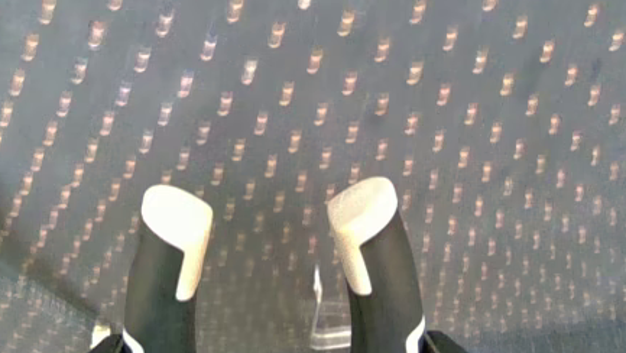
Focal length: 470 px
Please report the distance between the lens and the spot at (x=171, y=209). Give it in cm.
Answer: around 8.0 cm
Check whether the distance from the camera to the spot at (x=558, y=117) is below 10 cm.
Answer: no
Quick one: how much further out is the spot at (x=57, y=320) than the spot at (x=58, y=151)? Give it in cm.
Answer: around 10.5 cm
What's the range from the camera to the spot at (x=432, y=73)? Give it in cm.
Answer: around 19.4 cm
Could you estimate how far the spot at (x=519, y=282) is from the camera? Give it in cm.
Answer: around 32.5 cm
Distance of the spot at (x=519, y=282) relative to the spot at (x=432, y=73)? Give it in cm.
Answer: around 19.4 cm
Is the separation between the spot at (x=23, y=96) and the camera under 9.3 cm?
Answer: no
